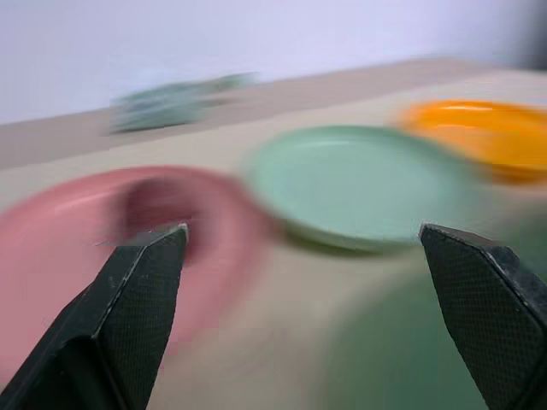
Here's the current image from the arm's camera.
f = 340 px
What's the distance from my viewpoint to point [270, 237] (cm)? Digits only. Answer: 24.7
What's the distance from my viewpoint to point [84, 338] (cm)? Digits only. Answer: 5.5
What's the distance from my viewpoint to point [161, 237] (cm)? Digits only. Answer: 8.2
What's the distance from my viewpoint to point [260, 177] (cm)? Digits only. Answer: 29.8
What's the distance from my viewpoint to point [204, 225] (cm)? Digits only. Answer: 24.8
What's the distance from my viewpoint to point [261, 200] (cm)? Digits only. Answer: 26.2
